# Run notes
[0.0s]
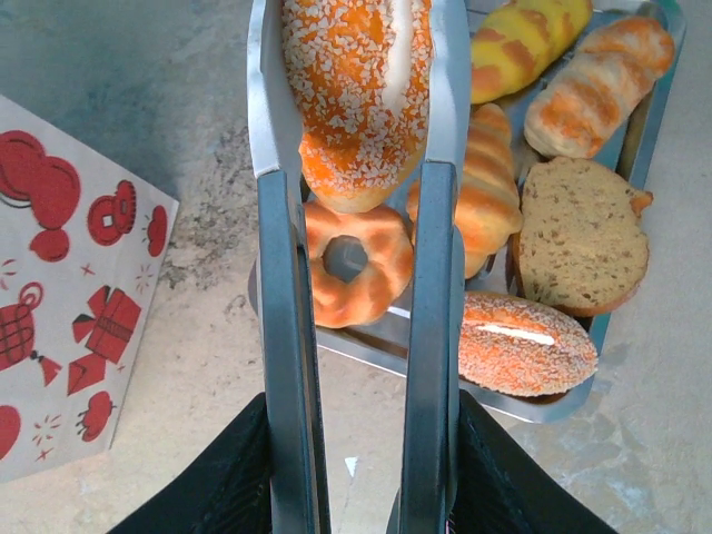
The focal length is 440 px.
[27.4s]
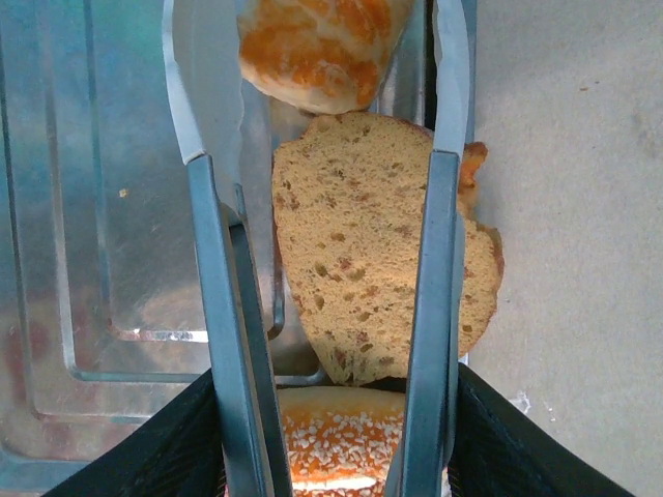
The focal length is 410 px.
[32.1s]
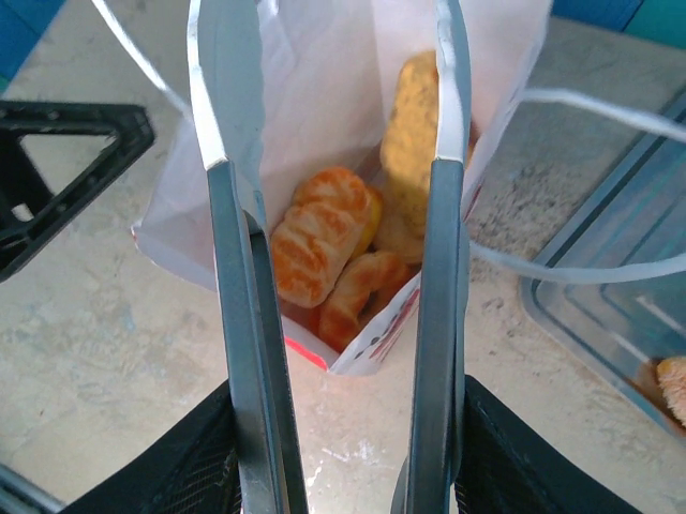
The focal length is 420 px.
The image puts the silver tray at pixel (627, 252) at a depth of 41.2 centimetres.
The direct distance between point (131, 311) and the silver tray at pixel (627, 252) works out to 51.8 centimetres.
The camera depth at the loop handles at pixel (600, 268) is 41.0 centimetres.
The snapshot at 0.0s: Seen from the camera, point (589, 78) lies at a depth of 30.0 centimetres.
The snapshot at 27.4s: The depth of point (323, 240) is 16.6 centimetres.
